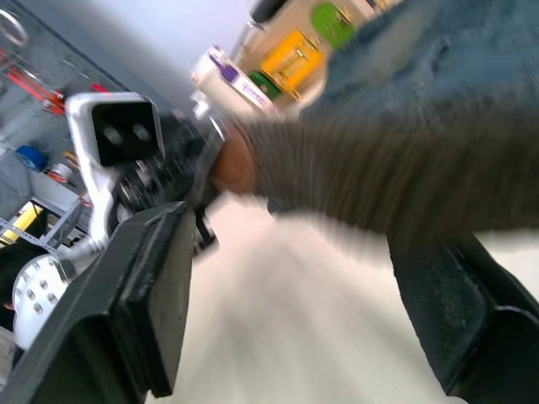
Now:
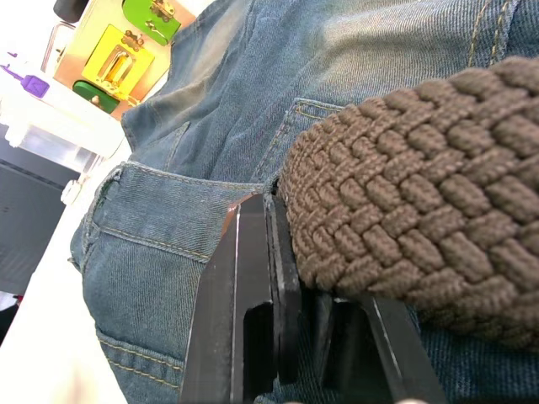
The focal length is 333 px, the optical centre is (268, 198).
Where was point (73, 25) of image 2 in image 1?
[264, 29]
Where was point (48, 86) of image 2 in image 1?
[237, 74]
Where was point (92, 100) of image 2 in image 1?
[262, 89]
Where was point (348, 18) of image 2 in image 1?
out of view
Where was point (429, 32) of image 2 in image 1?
out of view
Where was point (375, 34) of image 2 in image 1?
out of view
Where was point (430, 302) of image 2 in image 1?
on the gripper
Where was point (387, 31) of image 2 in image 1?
out of view
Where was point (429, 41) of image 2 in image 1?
out of view
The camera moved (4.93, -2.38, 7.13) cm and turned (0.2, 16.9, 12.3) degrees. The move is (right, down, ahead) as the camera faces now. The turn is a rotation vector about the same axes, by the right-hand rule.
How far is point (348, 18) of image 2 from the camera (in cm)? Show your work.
Same point in image 1: out of view, so can't triangulate
Estimated depth ≈ 17.7 cm
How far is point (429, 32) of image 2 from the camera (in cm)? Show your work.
Same point in image 1: out of view, so can't triangulate
Estimated depth ≈ 12.5 cm
